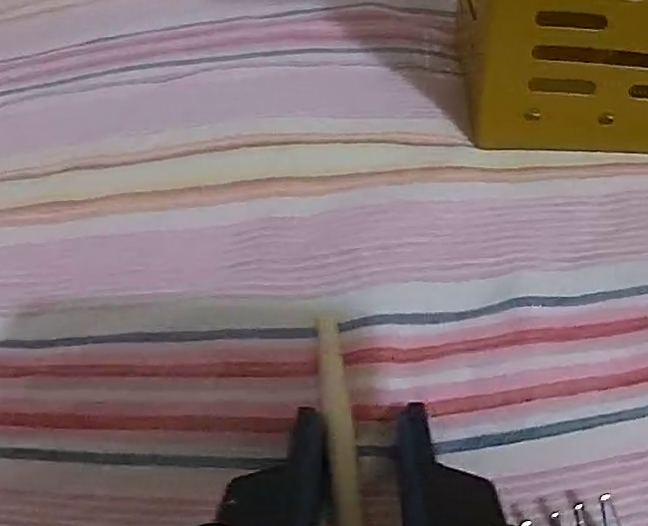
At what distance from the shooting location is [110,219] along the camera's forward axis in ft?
0.546

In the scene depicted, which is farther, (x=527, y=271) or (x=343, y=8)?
(x=343, y=8)

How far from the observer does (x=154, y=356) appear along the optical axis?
0.451 ft

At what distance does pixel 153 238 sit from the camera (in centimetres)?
16.0

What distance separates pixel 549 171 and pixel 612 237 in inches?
1.11

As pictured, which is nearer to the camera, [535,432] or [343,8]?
[535,432]

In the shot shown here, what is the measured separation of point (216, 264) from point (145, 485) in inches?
2.29

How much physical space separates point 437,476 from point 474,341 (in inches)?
1.75

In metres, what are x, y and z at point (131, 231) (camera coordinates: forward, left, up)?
(0.163, 0.053, 0.009)

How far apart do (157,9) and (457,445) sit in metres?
0.221

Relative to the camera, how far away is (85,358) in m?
0.139

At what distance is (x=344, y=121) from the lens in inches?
7.24

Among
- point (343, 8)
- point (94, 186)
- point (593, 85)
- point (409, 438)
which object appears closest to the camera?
point (409, 438)

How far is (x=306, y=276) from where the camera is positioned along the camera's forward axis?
0.147 meters

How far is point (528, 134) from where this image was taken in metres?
0.170

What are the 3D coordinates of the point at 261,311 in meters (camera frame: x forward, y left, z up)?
(0.143, 0.014, -0.011)

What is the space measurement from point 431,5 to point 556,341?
156 millimetres

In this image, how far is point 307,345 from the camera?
0.136 metres

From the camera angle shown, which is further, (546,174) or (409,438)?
(546,174)

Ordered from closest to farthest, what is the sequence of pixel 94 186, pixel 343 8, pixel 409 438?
pixel 409 438, pixel 94 186, pixel 343 8

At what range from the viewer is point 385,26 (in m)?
0.219

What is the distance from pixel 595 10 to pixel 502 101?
3.8 cm

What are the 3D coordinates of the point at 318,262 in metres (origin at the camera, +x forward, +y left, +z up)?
(0.150, 0.001, 0.000)
